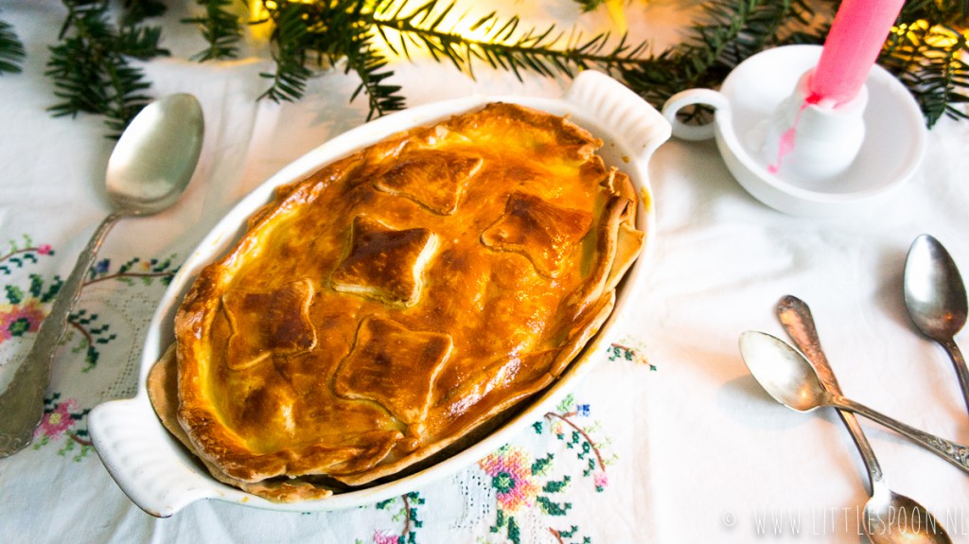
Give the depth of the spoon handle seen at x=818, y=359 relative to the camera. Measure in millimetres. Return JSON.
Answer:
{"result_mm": 448}
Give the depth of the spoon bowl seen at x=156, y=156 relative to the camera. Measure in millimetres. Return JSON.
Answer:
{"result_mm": 504}
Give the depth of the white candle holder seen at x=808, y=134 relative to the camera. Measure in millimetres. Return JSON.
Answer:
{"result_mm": 473}
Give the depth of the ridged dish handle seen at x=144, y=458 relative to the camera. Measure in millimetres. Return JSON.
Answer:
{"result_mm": 364}
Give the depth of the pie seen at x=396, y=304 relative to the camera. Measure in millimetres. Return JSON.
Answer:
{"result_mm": 403}
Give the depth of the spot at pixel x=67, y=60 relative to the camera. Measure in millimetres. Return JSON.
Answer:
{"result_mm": 531}
